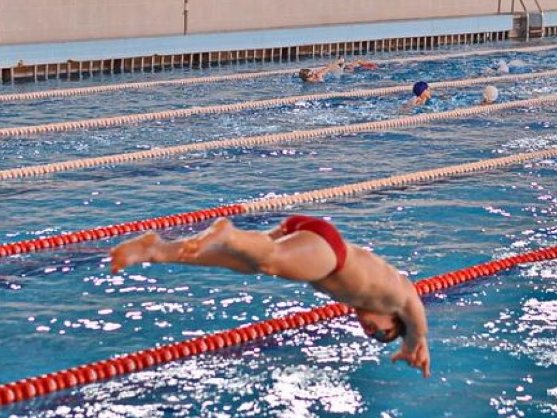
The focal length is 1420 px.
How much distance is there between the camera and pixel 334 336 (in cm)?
557

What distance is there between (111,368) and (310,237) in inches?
88.7

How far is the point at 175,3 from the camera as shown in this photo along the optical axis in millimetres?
16838

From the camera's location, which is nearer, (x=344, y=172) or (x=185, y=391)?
(x=185, y=391)

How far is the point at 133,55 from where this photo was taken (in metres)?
15.1

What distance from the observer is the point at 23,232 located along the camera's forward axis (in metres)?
7.33

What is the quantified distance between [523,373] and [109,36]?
11657mm

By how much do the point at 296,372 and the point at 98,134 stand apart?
5679 mm

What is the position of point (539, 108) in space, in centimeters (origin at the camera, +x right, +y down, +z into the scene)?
(221, -85, 1203)

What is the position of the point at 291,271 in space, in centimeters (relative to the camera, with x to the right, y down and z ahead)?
(3, 13, 291)

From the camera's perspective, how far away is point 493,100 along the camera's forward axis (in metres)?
12.2

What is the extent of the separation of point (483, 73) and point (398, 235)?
305 inches

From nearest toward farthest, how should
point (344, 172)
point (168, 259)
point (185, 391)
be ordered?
point (168, 259) < point (185, 391) < point (344, 172)

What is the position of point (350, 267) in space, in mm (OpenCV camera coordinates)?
(154, 125, 3044)

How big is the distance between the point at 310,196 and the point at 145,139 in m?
2.51

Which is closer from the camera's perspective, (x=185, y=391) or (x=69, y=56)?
(x=185, y=391)

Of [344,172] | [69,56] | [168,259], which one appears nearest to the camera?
[168,259]

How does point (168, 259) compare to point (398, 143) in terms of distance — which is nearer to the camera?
point (168, 259)

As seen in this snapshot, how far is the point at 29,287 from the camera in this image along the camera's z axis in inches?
250

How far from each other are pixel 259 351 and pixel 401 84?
8.54 metres

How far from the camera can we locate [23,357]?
541 centimetres

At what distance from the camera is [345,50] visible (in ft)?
56.5

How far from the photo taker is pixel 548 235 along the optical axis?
730 centimetres
